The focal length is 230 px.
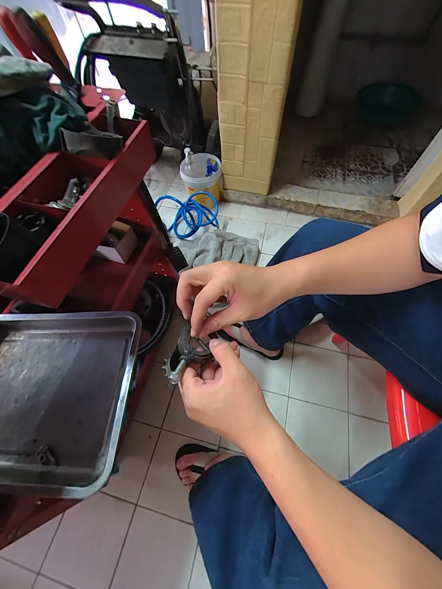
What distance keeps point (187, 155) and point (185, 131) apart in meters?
0.176

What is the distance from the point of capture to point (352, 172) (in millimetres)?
1204

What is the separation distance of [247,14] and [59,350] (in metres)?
0.950

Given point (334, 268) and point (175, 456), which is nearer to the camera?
point (334, 268)

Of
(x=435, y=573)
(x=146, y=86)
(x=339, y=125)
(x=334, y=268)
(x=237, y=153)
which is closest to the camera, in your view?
(x=435, y=573)

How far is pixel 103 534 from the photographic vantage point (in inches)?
25.31

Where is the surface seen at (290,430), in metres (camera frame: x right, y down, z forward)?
(0.226, 0.438, 0.739)

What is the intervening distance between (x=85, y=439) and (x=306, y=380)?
2.226ft

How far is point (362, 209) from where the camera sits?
3.440 ft

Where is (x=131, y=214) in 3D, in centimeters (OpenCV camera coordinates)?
(-23.7, -21.1, 60.0)

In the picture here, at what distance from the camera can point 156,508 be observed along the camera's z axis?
66.2 cm

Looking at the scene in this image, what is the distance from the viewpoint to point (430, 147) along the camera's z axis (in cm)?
84.7

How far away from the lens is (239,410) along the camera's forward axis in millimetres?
237

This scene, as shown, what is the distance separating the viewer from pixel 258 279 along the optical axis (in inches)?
10.68

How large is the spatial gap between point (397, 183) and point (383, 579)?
4.815ft

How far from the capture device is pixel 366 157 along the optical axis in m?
1.241

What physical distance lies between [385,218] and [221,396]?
1.182 m

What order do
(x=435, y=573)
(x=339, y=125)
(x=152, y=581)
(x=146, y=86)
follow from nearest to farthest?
(x=435, y=573) → (x=152, y=581) → (x=146, y=86) → (x=339, y=125)

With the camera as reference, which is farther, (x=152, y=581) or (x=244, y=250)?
(x=244, y=250)

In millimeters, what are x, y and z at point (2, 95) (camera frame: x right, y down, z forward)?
(-252, -230, 261)

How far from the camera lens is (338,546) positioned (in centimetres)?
19.2

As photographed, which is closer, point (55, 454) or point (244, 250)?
point (55, 454)

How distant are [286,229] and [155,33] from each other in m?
0.818
